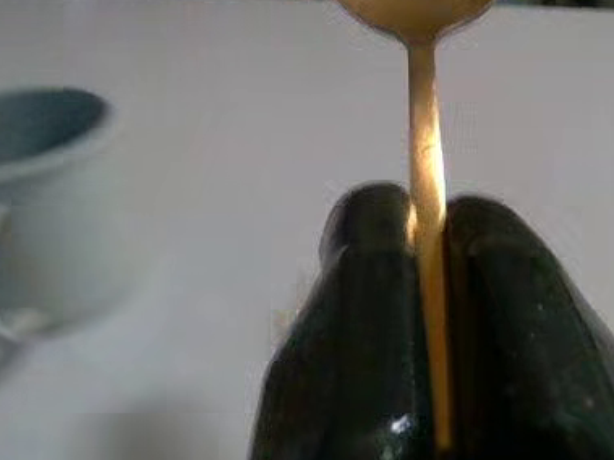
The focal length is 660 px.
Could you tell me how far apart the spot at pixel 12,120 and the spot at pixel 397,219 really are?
25.7 cm

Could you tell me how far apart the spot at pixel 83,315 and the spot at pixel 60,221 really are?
4.7 cm

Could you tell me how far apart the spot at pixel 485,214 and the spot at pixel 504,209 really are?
0.4 cm

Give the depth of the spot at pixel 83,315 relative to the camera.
28.3 cm

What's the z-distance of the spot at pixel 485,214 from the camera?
8.6 cm

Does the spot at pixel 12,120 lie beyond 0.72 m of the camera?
no

